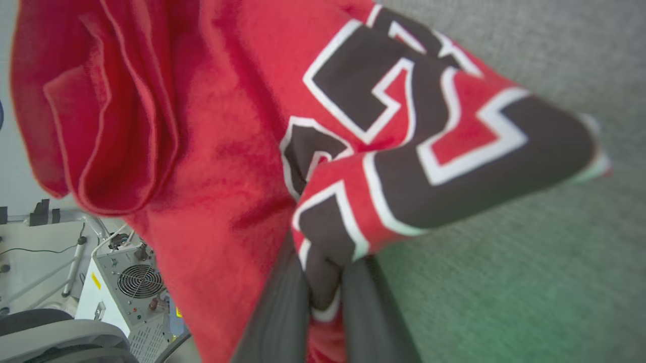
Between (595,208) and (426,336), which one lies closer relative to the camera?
(595,208)

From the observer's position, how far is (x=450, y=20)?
73 mm

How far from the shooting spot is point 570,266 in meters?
0.061

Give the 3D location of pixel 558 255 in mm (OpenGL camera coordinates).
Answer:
(64, -21, -63)

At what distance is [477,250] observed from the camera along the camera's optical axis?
0.247ft

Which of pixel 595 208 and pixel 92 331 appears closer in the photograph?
pixel 595 208

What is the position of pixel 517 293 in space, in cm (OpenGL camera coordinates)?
(5.8, -3.5, -7.0)

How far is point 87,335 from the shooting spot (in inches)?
9.42

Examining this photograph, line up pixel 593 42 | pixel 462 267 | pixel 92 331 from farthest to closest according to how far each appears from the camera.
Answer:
pixel 92 331 → pixel 462 267 → pixel 593 42

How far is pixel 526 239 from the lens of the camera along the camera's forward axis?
0.068m

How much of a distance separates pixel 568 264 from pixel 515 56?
0.188 feet

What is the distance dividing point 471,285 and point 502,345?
2.0 centimetres

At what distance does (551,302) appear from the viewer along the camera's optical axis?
0.065 meters

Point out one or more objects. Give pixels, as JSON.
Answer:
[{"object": "white fan-vented box", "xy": [131, 287]}]

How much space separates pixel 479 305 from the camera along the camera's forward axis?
76mm

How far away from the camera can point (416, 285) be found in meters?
0.084
